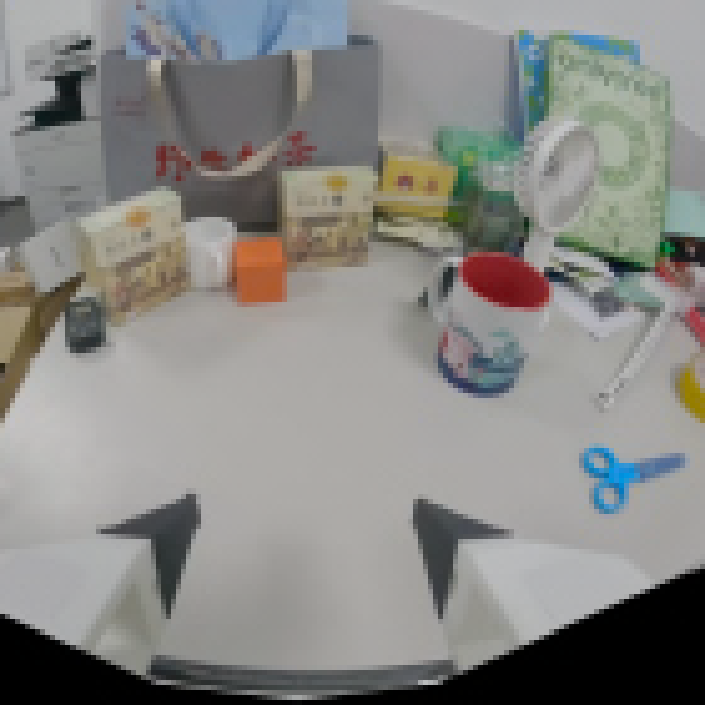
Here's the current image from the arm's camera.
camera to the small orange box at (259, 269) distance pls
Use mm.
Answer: 417
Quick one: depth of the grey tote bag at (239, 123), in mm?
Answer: 402
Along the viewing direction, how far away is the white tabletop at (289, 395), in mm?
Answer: 361
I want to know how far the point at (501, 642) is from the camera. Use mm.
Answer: 68
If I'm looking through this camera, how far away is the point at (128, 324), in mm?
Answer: 405
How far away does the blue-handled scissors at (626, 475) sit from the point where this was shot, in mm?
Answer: 302
